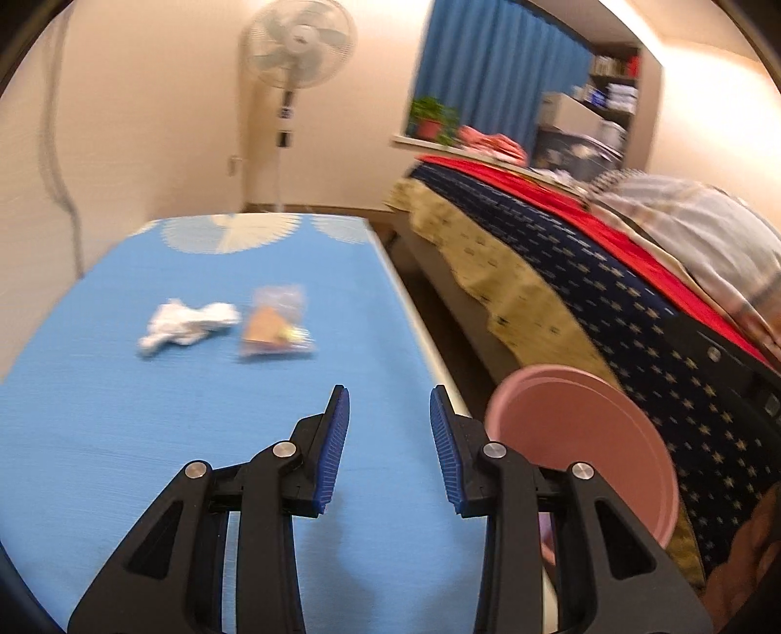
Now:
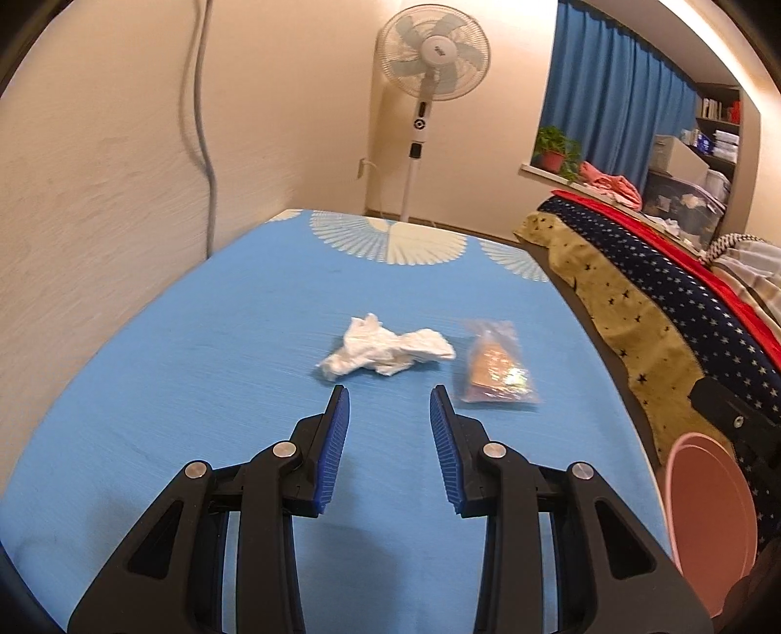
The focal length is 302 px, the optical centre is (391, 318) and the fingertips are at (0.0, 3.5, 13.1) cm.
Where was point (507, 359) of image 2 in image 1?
[282, 315]
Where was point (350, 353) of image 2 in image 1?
[154, 331]
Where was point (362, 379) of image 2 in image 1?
[171, 352]
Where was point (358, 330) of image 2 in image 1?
[163, 312]
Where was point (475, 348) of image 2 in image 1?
[258, 311]
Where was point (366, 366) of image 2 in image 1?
[170, 340]
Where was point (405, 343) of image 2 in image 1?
[196, 316]
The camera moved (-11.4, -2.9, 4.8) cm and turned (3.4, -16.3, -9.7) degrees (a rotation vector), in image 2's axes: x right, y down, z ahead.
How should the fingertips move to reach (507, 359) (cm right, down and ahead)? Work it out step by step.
Same point in image 1: (282, 315)
Lens distortion: too large to triangulate
Depth by eye ≈ 22.1 cm
Right of the camera ≈ 9.0 cm
Down from the camera ≈ 3.1 cm
Offset = (right, down, depth) - fingertips = (9.0, 3.1, 22.1) - (0.0, 3.5, 13.1) = (9.0, -0.4, 9.0) cm
Would the fingertips close on that exact spot? no
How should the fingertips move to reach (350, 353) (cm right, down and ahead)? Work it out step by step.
Same point in image 1: (154, 331)
Lens distortion: too large to triangulate
Depth by eye ≈ 20.6 cm
Right of the camera = (x - centre x) × depth / focal length = (350 - 391) × 20.6 / 302 = -2.8 cm
Down from the camera = (y - centre y) × depth / focal length = (353 - 318) × 20.6 / 302 = 2.4 cm
Offset = (right, down, depth) - fingertips = (-2.8, 2.4, 20.6) - (0.0, 3.5, 13.1) = (-2.8, -1.1, 7.5) cm
Would the fingertips close on that exact spot? no
